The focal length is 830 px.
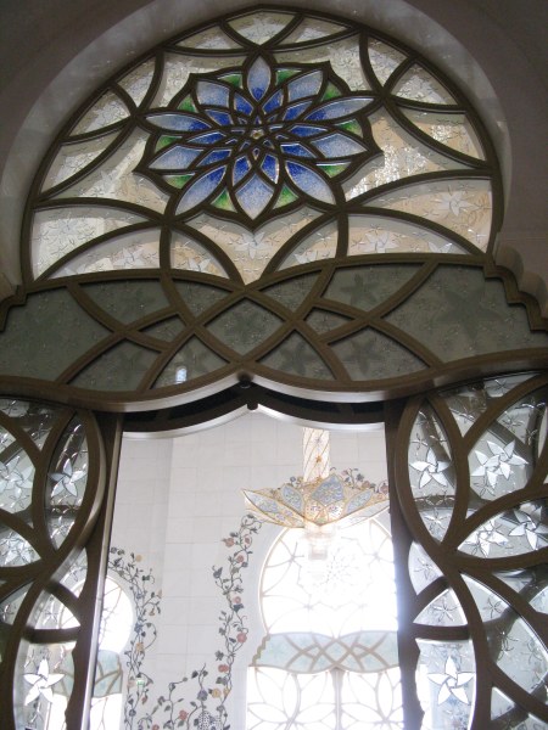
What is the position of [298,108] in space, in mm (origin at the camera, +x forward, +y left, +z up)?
(4246, -128, 1316)

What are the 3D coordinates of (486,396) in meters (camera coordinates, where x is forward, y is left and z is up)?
(3.28, -0.84, -0.12)

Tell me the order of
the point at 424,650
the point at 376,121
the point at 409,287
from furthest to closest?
the point at 376,121 > the point at 409,287 > the point at 424,650

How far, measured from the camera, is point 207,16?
4.64m

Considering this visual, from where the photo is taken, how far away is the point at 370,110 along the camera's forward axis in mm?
4109

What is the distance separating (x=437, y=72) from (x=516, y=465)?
7.04 feet

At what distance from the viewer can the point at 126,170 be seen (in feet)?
13.7

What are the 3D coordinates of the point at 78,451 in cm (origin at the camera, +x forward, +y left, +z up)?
(340, 80, -36)

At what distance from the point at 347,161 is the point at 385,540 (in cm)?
546

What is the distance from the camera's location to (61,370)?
3494 mm

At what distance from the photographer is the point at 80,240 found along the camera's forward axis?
156 inches

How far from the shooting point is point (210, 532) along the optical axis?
330 inches

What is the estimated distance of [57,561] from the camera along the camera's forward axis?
3080 millimetres

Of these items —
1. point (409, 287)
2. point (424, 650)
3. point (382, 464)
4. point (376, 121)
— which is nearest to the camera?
point (424, 650)

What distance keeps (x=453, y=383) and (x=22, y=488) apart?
1.78 m

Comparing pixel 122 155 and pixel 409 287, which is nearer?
pixel 409 287

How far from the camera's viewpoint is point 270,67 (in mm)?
4395

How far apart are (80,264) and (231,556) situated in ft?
16.4

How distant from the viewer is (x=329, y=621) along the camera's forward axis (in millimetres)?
8211

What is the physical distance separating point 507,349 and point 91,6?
2869 mm

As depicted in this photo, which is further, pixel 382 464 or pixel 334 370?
pixel 382 464

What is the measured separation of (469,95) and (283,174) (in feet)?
3.26
